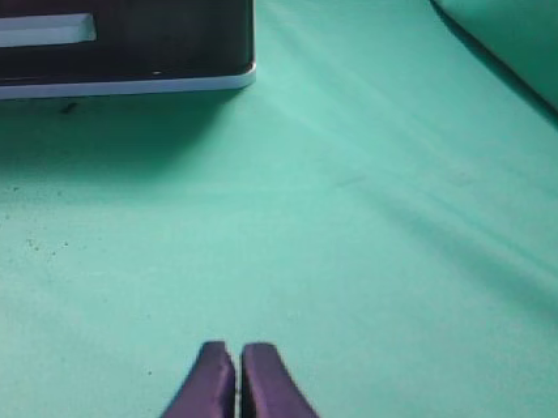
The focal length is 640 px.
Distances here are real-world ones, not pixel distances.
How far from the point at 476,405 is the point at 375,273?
0.274 feet

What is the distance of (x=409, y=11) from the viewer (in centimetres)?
59.3

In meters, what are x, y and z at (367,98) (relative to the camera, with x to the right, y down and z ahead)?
(0.065, -0.081, 0.476)

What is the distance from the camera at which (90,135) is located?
44.6cm

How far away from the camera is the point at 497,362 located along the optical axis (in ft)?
0.970

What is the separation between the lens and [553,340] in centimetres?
30.5

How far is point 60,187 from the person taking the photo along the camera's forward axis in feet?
1.313

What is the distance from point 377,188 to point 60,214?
0.192m

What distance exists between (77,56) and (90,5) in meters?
0.042

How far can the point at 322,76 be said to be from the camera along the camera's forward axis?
0.504 metres

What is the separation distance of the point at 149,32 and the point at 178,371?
0.885ft

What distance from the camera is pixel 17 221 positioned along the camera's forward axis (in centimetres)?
37.5

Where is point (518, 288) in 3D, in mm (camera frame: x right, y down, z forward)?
(118, 39, 330)

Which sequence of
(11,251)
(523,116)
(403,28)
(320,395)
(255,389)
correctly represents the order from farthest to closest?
(403,28), (523,116), (11,251), (320,395), (255,389)

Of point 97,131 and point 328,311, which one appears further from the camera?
point 97,131

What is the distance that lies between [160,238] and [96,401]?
0.107m

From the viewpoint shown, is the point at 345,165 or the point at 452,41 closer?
the point at 345,165

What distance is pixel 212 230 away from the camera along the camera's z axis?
366mm

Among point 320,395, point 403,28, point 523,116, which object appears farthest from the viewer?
point 403,28

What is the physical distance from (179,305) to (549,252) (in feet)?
0.639

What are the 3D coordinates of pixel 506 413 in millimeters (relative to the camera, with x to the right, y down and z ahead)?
(94, 85, 276)

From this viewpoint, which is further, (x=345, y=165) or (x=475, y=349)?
(x=345, y=165)

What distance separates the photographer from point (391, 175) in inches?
15.87
